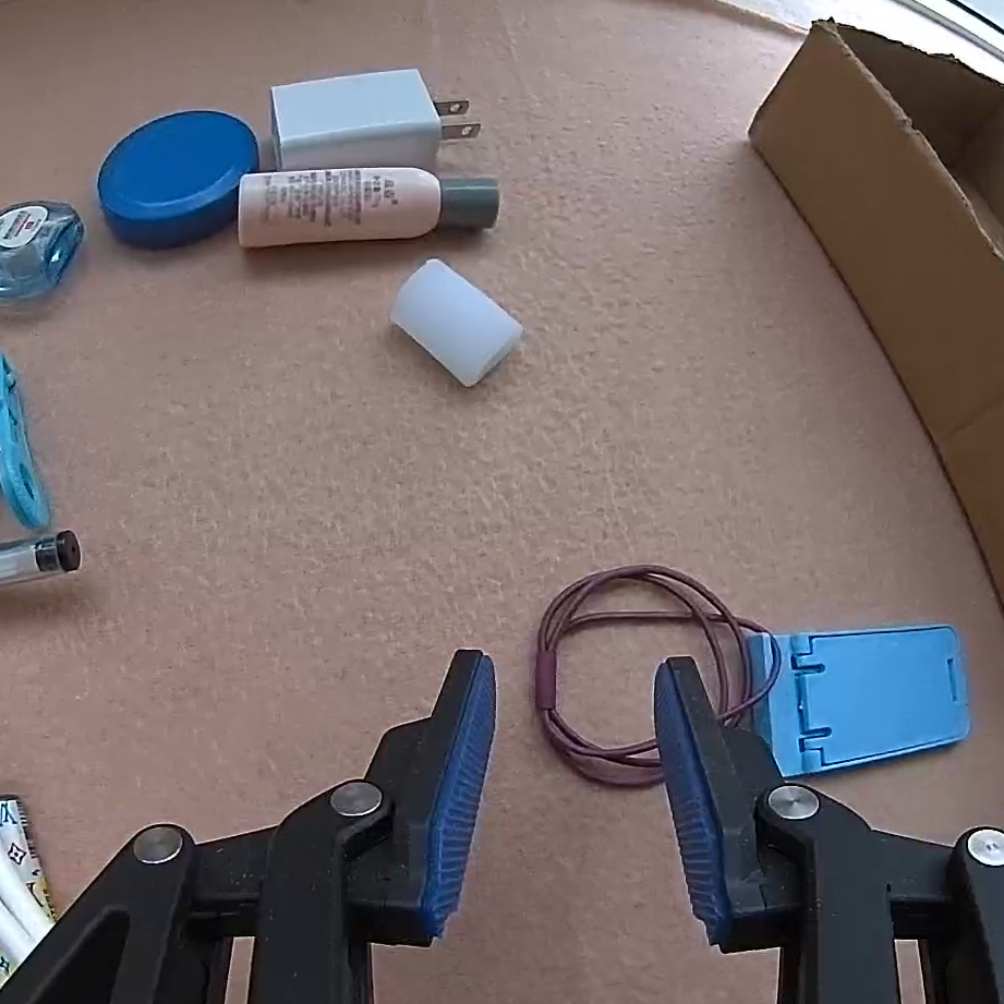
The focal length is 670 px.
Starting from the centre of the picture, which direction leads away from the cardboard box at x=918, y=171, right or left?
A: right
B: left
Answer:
B
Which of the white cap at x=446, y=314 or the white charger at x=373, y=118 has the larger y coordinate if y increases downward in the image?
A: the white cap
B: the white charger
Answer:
A
